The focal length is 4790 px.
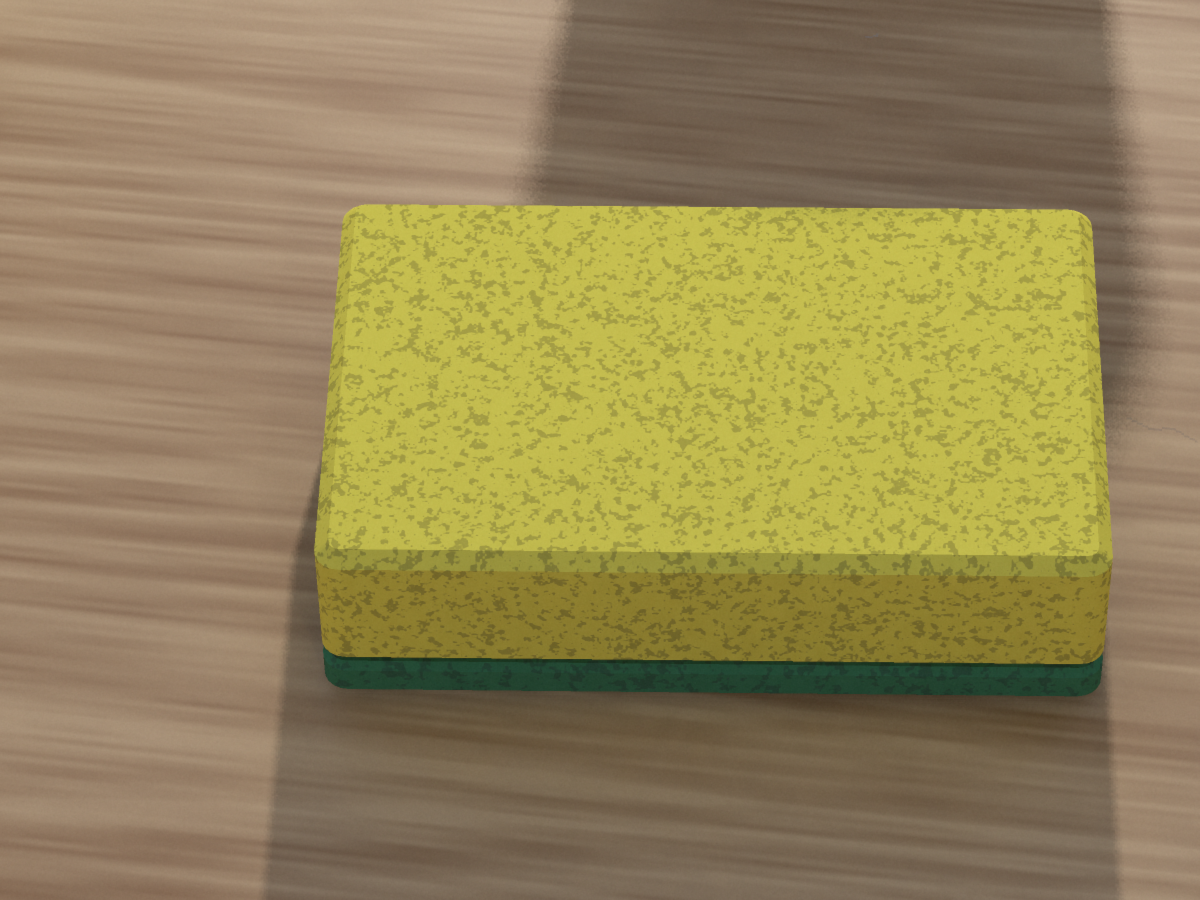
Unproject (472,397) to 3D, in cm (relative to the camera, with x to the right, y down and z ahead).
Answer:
(-1.8, -0.7, 67.1)

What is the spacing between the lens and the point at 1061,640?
0.660 metres

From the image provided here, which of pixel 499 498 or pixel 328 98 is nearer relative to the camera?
pixel 499 498

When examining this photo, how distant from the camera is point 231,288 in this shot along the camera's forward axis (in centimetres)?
72.6

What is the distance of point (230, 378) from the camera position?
713 millimetres

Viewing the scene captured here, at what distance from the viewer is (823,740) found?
66.5cm

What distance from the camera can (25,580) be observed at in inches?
27.05

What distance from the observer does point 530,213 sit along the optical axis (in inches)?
27.39

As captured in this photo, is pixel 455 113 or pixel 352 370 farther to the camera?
pixel 455 113

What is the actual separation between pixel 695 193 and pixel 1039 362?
3.32 inches

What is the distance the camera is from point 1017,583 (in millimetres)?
651

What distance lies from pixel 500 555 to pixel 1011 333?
0.082 metres

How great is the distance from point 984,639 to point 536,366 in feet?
0.243

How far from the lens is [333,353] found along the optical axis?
0.679m

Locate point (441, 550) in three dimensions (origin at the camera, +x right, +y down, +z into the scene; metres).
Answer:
(-0.022, 0.014, 0.652)
